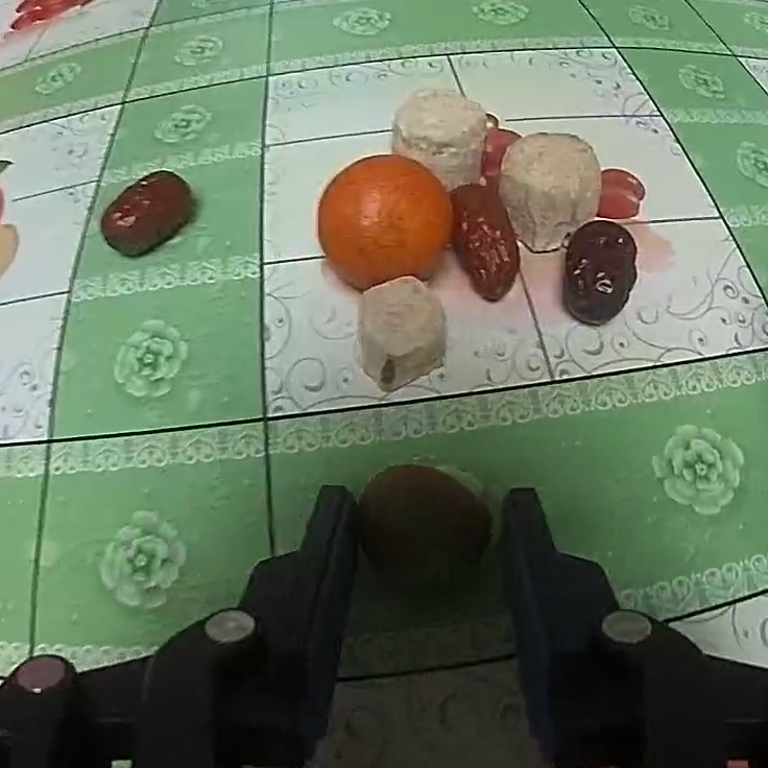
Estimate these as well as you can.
Suppose I rotate this shot 90° clockwise to make it portrait. Will the brown kiwi sit higher or lower in the frame than the dark date?
higher

If a laser dot intended for the brown kiwi fell on the dark date, would the dot be off to the right or left of where it should be?
right

